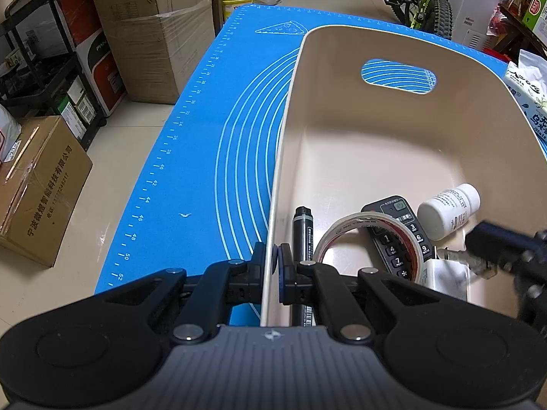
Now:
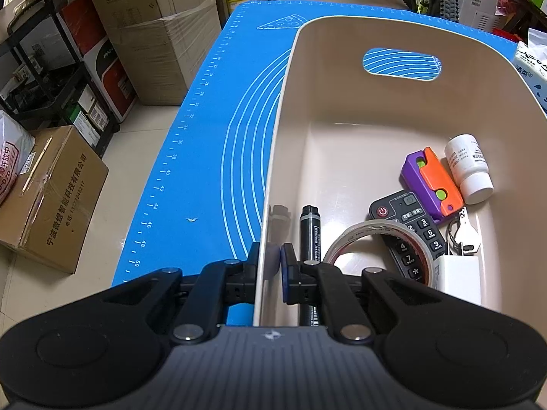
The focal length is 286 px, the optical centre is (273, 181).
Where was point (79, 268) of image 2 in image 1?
[58, 261]
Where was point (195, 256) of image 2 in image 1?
[187, 252]
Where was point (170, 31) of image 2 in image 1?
[165, 28]
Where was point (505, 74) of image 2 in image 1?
[497, 92]
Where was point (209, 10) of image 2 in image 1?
[205, 10]
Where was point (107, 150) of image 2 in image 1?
[92, 143]
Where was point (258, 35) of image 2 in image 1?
[256, 39]
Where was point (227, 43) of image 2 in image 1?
[225, 44]
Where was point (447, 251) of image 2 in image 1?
[434, 255]
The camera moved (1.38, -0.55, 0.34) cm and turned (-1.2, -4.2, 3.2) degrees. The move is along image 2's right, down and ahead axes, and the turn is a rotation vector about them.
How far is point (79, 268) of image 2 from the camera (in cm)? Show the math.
Match in image 1: (58, 261)
Lens distortion: too large to triangulate
Depth by eye ≈ 69.5 cm
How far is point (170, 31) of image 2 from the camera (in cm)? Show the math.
Match in image 1: (165, 28)
Lens distortion: too large to triangulate
Depth by eye ≈ 73.7 cm
